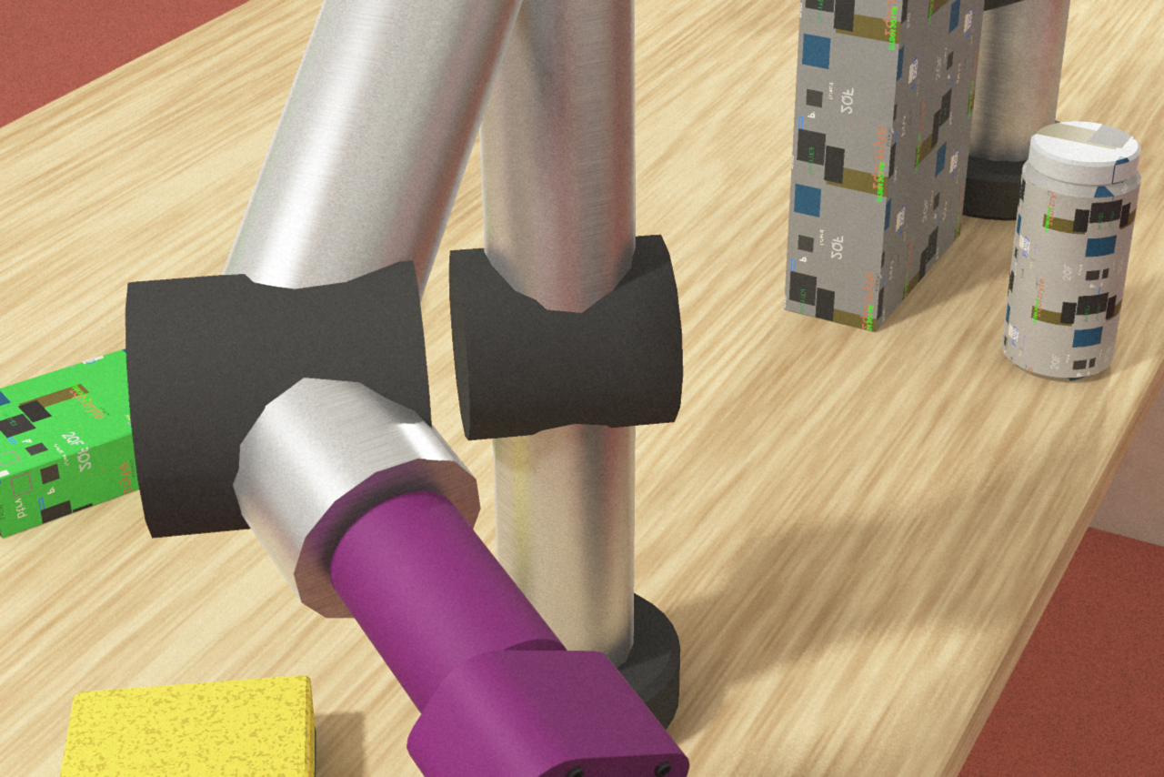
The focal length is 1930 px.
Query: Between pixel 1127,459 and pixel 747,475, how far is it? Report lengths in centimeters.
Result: Estimated: 129.6 centimeters.
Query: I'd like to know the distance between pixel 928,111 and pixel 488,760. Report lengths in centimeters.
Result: I'd say 80.1 centimeters.
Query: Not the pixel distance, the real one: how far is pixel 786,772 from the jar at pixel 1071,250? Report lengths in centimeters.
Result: That's roughly 40.1 centimeters.
